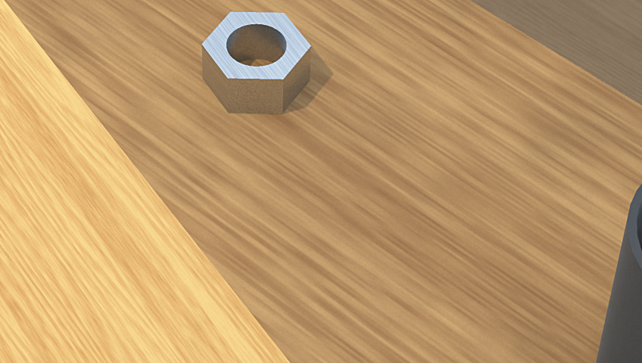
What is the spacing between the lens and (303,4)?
0.86 m

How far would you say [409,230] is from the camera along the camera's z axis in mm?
777

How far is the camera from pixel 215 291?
754 mm

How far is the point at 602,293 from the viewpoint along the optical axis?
759 millimetres

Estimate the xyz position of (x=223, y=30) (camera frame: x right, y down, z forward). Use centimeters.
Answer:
(-4.0, -6.2, 81.9)

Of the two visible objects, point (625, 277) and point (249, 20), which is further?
point (249, 20)

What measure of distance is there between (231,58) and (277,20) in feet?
0.10

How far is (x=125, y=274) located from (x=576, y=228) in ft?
0.58

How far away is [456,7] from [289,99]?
0.09m

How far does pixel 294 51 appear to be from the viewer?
0.81 m

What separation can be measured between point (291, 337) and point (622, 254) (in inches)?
5.68

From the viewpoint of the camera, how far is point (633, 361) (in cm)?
66.2

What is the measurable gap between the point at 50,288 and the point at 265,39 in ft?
0.48

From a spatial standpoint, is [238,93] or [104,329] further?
[238,93]

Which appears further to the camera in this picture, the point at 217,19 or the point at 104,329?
the point at 217,19

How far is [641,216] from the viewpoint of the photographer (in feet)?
2.19

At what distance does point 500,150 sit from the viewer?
2.646ft

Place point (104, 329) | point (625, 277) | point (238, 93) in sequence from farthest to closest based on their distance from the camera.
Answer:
point (238, 93)
point (104, 329)
point (625, 277)

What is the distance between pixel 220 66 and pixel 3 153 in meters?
0.09

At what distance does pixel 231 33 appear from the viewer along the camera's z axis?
818mm

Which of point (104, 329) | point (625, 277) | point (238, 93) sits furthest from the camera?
point (238, 93)

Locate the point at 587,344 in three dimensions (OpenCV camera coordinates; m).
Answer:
(0.099, 0.061, 0.743)

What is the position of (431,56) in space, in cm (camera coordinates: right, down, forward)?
(4.6, -5.3, 84.1)
